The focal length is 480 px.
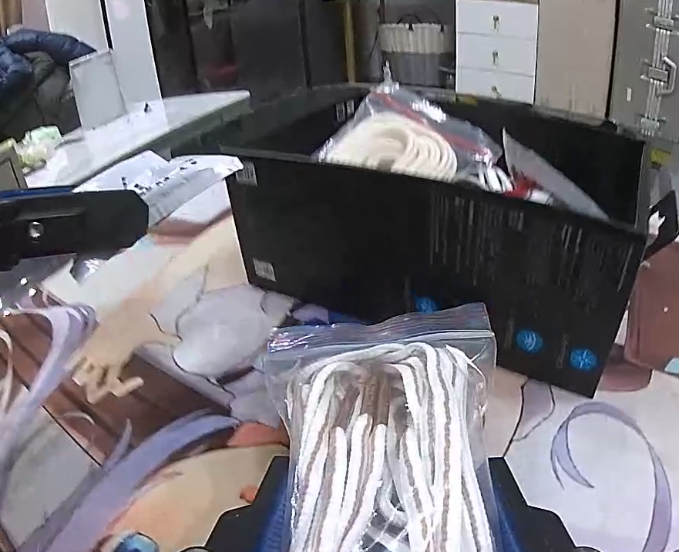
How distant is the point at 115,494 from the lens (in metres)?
0.147

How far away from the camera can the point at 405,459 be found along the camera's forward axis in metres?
0.108

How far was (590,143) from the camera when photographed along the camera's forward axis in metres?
0.216

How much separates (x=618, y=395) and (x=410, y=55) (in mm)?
2121

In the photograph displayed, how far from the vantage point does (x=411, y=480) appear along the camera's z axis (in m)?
0.101

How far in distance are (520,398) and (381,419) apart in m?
0.072

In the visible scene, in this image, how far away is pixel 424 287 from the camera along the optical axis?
0.597 ft

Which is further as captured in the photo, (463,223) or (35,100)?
(35,100)

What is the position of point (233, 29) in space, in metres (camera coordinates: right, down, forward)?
(-0.606, -1.374, 2.322)

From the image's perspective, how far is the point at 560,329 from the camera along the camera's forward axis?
0.155 meters

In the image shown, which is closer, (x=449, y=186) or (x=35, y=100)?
(x=449, y=186)

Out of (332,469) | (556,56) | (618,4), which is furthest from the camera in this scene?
(556,56)

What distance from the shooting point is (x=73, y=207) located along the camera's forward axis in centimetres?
12.9

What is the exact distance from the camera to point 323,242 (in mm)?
199

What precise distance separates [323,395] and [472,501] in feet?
0.182

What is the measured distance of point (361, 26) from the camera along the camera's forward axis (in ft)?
7.394

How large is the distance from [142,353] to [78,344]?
0.155 feet

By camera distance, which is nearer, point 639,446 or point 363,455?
point 363,455

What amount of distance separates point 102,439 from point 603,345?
198 millimetres

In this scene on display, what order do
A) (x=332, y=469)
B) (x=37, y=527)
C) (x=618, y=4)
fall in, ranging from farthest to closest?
(x=618, y=4) → (x=37, y=527) → (x=332, y=469)

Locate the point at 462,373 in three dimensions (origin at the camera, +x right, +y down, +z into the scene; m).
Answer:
(0.035, 0.027, 0.129)

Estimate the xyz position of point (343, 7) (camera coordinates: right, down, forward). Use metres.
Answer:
(-0.016, -1.375, 2.131)

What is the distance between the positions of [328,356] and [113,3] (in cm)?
359.7
